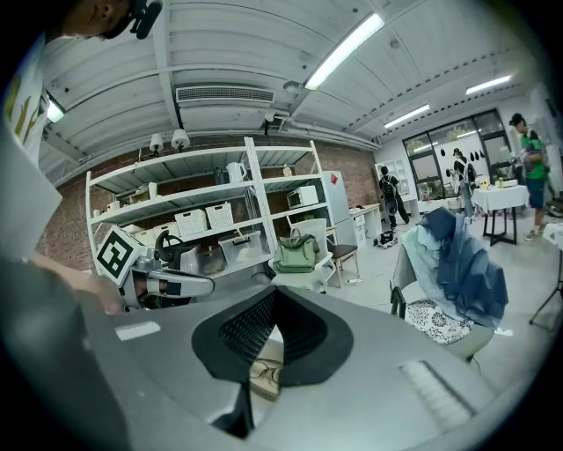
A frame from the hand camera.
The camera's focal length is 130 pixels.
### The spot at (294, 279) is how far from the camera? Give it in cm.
Depth: 108.7 centimeters.

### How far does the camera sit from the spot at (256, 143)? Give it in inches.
Depth: 82.6 inches.

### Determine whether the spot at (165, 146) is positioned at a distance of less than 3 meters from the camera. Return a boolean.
True

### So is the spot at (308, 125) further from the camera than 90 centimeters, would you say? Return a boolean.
True

